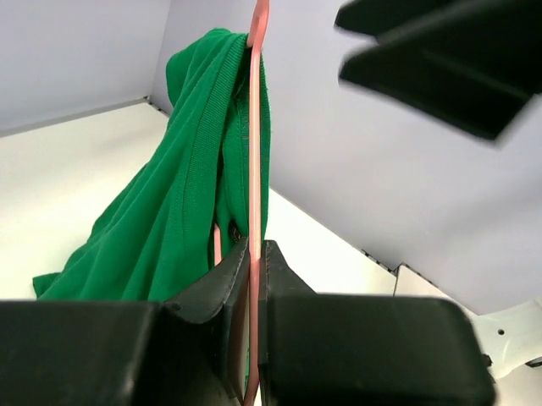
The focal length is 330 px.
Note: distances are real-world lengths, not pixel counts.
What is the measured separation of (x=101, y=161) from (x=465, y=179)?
0.671 meters

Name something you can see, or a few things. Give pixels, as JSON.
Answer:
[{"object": "thin pink wire hanger", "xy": [255, 169]}]

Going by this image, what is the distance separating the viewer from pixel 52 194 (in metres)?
0.496

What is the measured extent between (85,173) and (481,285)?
0.798m

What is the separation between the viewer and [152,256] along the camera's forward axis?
18.9 centimetres

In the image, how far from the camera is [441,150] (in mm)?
615

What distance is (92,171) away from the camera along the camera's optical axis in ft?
1.848

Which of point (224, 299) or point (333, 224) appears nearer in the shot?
point (224, 299)

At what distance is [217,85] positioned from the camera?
0.161 m

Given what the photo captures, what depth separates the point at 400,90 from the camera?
158 millimetres

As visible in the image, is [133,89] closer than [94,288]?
No

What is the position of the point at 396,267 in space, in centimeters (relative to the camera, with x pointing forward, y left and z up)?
(73.9, -28.9, -13.4)

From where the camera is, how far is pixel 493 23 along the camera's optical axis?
13.6cm

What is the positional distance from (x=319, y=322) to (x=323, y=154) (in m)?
0.703

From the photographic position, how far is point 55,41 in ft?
1.810

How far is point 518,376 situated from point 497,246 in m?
0.242

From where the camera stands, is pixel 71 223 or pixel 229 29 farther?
pixel 229 29

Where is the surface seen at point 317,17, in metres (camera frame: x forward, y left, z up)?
(0.609, -0.092, 0.355)
